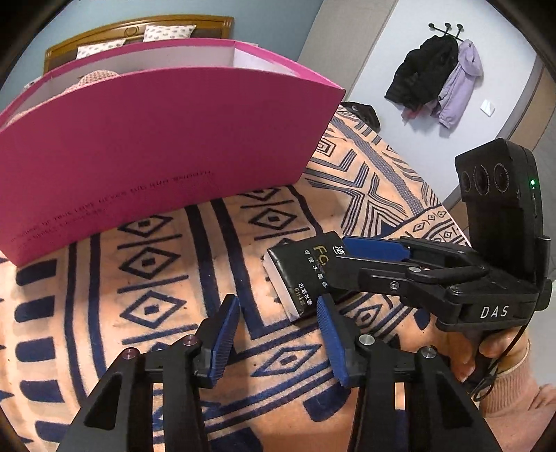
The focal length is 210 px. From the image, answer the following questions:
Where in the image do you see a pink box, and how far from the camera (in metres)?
(156, 138), 0.092 metres

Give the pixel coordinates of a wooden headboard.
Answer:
(138,27)

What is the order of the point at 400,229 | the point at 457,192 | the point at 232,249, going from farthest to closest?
the point at 457,192 > the point at 400,229 > the point at 232,249

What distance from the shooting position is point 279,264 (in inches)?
5.08

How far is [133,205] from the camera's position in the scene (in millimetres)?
119

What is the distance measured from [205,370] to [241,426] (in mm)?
60

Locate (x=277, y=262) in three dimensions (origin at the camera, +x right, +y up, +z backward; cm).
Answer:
(-0.2, -1.0, -13.0)

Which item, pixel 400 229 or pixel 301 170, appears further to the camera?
pixel 400 229

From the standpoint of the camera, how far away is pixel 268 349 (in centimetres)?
11.7

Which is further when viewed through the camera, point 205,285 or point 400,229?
point 400,229

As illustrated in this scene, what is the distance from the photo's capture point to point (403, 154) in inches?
48.49

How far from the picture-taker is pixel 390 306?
0.531 ft

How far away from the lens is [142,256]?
0.397ft

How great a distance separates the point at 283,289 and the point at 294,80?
13.0 cm

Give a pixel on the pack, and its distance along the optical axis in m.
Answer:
[298,273], 0.130 m

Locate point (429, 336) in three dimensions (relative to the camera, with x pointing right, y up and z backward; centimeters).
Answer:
(14.3, -8.8, -15.6)

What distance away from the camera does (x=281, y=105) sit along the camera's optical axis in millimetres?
116

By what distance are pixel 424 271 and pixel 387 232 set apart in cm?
14.0

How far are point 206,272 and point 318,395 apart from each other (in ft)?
0.348

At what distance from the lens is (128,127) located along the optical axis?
0.246ft
